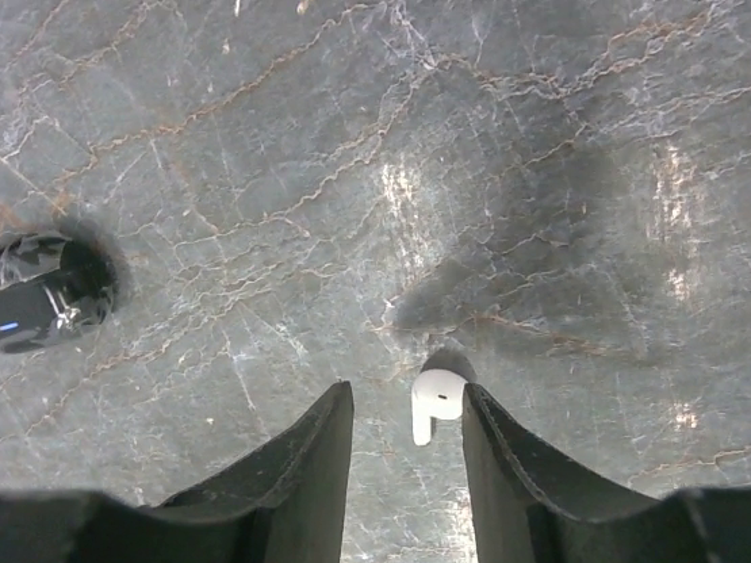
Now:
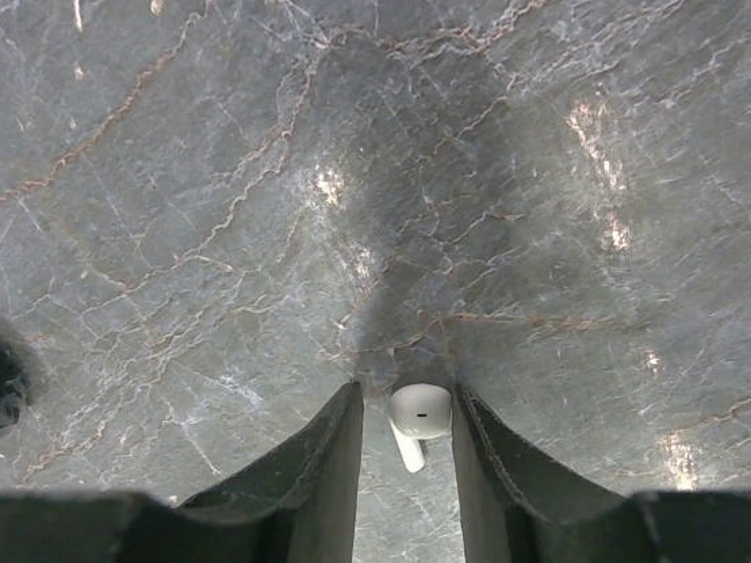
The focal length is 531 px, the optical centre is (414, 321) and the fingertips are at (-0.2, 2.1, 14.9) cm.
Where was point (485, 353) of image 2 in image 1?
[507, 356]
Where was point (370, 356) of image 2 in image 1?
[407, 336]
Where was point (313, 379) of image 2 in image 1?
[354, 344]
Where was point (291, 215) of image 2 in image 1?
[370, 201]
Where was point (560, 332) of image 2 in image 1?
[577, 352]
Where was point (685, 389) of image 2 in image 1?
[677, 428]
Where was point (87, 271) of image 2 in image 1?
[189, 210]
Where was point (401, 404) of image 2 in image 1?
[425, 384]
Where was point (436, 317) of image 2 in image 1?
[472, 314]
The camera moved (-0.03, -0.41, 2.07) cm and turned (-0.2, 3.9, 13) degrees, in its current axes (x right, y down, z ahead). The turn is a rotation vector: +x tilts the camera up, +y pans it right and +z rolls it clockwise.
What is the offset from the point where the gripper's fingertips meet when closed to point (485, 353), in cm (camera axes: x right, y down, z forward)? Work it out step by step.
Same point in image 1: (507, 356)
Lens distortion: small
With the camera's turn undone = (507, 356) rotated by (0.2, -3.9, -13) degrees = (476, 336)
Shift in y = 336 - 353 = -17 px
Pixels from centre = 336 - 321 = 15 px
Depth = (focal length × move down - pixels from centre × move ahead) / shift = (531 × (-0.41) - 15 × 2.07) / (-17) = (-217.71 - 31.05) / (-17) = -248.76 / (-17) = 14.6 cm
Right of the camera = (x - centre x) × depth / focal length = (485 - 414) × 14.6 / 531 = 2.0 cm
Down from the camera = (y - centre y) × depth / focal length = (353 - 321) × 14.6 / 531 = 0.9 cm
Offset = (right, down, depth) - fingertips = (2.0, 0.9, 14.6) - (-0.2, 2.1, 14.9) = (2.2, -1.2, -0.3) cm
Between the fingers? maybe
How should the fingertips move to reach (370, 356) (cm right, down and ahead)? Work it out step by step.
Same point in image 1: (407, 336)
Lens distortion: small
With the camera's turn undone = (407, 336) rotated by (0.2, -3.9, -13) degrees = (374, 339)
Shift in y = 339 - 356 = -17 px
Pixels from centre = 339 - 321 = 18 px
Depth = (focal length × move down - pixels from centre × move ahead) / shift = (531 × (-0.41) - 18 × 2.07) / (-17) = (-217.71 - 37.26) / (-17) = -254.97 / (-17) = 15.0 cm
Right of the camera = (x - centre x) × depth / focal length = (370 - 414) × 15.0 / 531 = -1.2 cm
Down from the camera = (y - centre y) × depth / focal length = (356 - 321) × 15.0 / 531 = 1.0 cm
Offset = (right, down, depth) - fingertips = (-1.2, 1.0, 15.0) - (-0.2, 2.1, 14.9) = (-1.0, -1.1, 0.1) cm
Between the fingers? maybe
